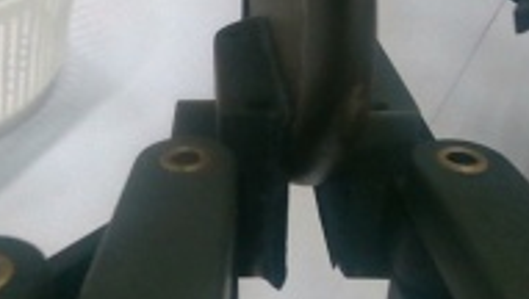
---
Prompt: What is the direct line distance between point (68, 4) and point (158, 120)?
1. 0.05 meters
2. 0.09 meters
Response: 2

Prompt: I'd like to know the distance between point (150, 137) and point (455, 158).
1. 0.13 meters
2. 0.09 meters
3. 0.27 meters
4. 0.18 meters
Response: 3

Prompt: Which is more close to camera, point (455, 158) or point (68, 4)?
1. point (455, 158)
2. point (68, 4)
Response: 1

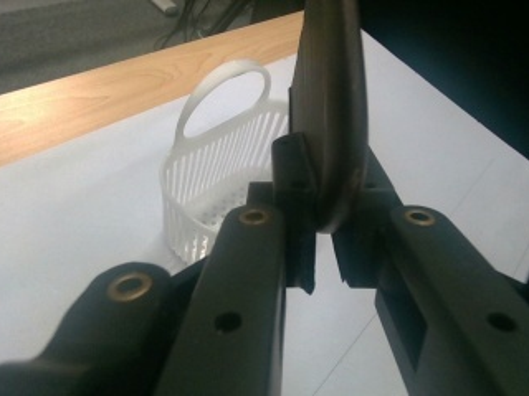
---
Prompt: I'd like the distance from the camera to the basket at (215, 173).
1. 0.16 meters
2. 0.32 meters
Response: 2

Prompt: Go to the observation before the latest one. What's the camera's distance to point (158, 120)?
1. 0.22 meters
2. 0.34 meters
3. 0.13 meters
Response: 2

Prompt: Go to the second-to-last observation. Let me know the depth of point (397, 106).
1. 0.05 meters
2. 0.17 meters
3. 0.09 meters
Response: 3

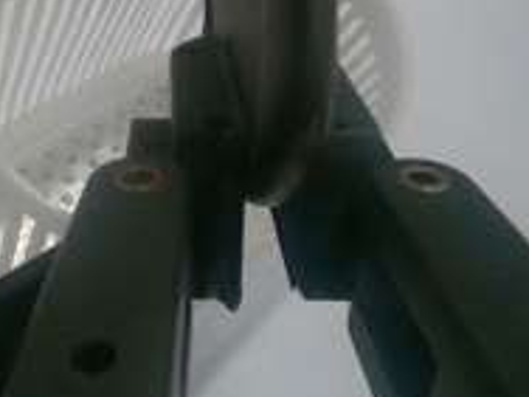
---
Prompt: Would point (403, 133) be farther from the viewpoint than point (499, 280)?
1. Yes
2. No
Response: 1

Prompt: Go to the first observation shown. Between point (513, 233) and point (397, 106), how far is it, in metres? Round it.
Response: 0.03 meters

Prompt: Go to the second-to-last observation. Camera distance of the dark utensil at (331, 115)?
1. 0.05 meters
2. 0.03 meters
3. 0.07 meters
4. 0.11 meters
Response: 3

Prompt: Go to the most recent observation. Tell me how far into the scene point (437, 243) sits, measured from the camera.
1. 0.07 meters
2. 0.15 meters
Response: 1

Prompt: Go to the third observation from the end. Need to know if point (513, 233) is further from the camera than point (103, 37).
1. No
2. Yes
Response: 1

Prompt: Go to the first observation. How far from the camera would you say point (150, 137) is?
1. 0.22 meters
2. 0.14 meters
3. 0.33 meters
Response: 3

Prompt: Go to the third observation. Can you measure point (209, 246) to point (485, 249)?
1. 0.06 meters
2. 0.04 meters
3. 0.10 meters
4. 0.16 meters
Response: 2

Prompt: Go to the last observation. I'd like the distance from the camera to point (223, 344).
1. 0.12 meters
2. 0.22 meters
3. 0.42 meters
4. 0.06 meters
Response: 2

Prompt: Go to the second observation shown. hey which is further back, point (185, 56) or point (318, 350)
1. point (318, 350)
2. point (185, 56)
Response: 2

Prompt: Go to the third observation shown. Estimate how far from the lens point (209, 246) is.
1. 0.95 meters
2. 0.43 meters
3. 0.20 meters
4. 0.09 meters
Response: 4

